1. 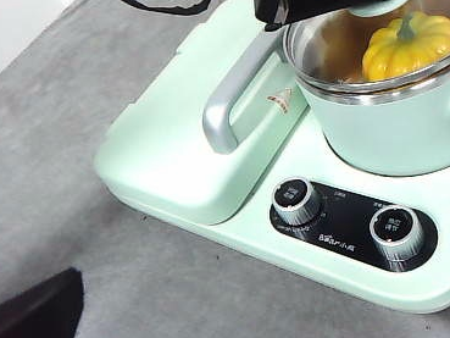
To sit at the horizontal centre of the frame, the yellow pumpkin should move left.
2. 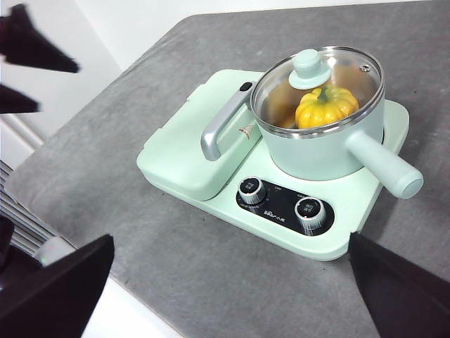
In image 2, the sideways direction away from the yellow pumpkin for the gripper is left.
